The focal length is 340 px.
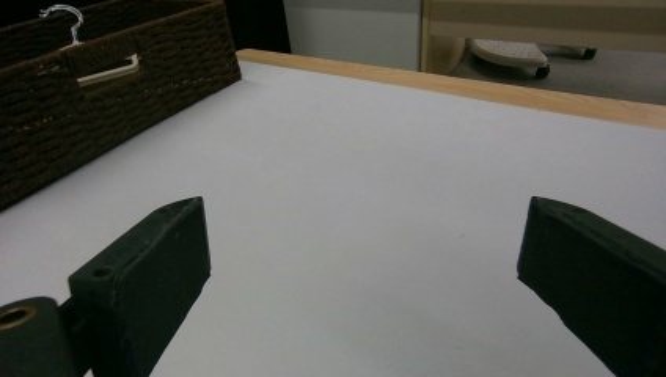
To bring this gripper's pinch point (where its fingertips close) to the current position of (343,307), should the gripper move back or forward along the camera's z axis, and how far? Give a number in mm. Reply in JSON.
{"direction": "forward", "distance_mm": 123}

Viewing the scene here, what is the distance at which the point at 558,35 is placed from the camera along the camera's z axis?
3.928ft

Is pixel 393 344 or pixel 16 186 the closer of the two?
pixel 393 344

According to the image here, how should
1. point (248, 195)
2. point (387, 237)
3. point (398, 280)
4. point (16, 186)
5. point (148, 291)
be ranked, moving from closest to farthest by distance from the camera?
1. point (148, 291)
2. point (398, 280)
3. point (387, 237)
4. point (248, 195)
5. point (16, 186)

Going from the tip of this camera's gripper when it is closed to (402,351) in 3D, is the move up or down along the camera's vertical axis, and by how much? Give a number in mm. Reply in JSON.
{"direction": "down", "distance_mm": 93}

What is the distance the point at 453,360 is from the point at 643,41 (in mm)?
1393

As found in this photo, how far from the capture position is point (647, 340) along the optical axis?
0.206 ft

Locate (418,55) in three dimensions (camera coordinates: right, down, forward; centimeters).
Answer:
(37.7, -58.0, 149.1)

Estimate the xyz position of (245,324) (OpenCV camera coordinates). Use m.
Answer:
(-0.059, 0.094, 0.234)

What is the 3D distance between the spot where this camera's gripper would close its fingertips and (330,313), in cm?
14.4

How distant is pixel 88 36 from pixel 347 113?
0.499 metres

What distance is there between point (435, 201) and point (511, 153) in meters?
0.104

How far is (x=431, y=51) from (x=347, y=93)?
3.945ft

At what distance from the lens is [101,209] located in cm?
34.8

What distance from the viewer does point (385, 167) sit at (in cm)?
34.4

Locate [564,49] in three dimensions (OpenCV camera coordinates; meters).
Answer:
(1.282, -0.766, 1.870)

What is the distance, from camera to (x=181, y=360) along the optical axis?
0.220 metres

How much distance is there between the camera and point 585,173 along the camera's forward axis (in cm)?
30.1

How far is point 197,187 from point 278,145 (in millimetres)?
102

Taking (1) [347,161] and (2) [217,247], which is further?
(1) [347,161]

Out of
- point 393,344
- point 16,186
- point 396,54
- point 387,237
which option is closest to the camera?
point 393,344

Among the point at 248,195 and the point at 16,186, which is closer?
the point at 248,195

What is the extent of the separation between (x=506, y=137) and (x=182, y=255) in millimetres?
358

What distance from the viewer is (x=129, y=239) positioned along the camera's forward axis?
70 mm

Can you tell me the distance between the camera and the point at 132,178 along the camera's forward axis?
0.386 metres

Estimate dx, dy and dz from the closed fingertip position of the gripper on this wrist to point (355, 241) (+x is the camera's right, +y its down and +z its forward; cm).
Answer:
(1.0, 3.6, 16.5)

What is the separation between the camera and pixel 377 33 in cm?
151.2
